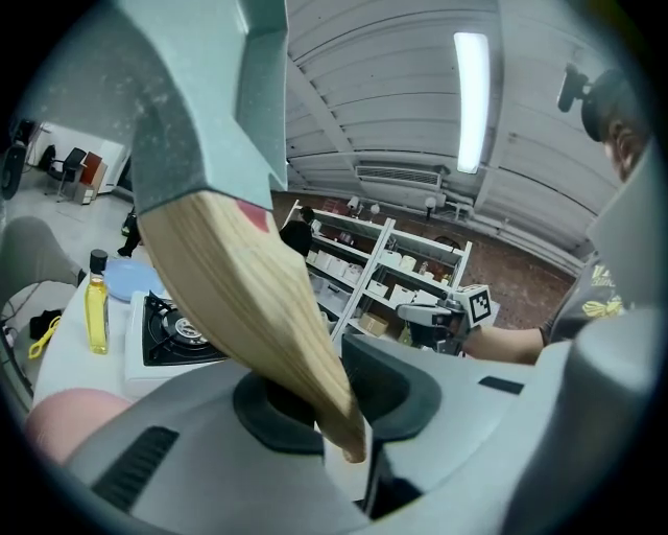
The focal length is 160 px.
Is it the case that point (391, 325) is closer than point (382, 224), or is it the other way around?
point (391, 325)

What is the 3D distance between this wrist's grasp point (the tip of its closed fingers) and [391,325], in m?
2.319

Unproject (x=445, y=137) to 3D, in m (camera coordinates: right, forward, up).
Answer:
(1.202, 1.184, 1.369)

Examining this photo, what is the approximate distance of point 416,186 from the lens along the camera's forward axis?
75.40 inches

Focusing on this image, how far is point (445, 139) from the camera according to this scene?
3.968ft

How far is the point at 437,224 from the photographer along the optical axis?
2129mm

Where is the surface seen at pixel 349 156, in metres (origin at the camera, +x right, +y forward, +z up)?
(0.249, 2.116, 1.668)

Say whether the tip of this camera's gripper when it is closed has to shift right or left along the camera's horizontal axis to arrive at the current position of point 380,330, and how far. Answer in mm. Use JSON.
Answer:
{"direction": "right", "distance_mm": 540}

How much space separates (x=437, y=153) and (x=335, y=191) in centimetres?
233.3

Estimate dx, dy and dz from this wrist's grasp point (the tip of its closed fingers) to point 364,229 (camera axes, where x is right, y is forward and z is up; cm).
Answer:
(48.1, 223.2, 60.1)

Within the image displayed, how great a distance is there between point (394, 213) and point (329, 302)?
185.5cm

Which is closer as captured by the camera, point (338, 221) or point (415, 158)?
point (415, 158)

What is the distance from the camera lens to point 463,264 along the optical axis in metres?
1.354

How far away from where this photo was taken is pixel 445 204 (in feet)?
6.265

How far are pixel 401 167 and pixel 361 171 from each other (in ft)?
1.996

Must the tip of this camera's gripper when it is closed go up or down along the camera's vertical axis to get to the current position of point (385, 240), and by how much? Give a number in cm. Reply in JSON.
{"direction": "up", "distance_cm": 35.7}

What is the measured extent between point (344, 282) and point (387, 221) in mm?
982

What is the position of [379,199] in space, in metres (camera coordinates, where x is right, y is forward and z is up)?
(0.851, 2.684, 1.208)

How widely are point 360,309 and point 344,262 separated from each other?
0.770 metres

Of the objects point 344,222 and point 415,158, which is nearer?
point 415,158

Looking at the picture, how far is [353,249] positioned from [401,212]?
1.196 metres

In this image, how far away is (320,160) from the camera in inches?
109.15

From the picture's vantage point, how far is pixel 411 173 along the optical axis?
1783 millimetres

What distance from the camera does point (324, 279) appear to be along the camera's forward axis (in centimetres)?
208.9

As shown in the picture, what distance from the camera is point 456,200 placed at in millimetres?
1700
